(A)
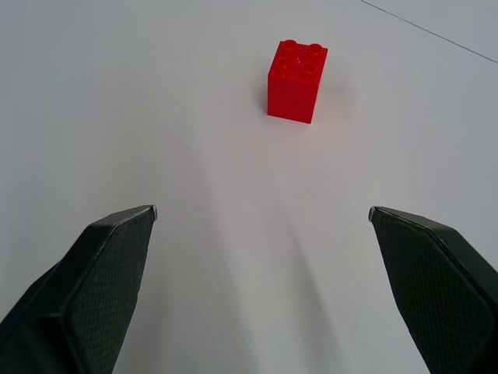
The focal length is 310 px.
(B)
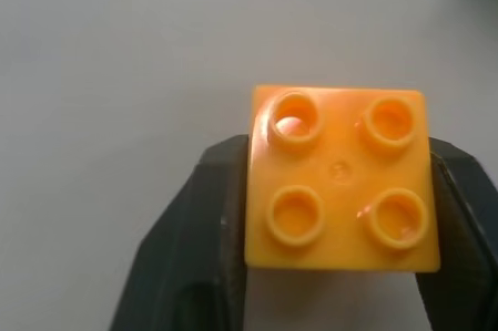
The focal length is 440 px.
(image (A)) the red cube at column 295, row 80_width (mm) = 31
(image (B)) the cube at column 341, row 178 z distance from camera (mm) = 79
